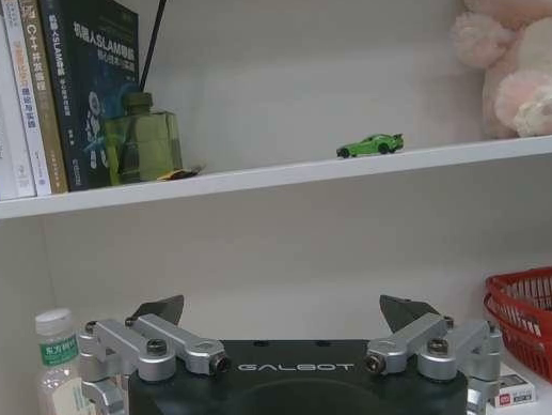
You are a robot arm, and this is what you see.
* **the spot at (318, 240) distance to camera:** 70 centimetres
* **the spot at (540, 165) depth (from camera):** 71 centimetres
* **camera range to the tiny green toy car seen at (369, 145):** 51 centimetres
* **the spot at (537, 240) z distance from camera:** 73 centimetres
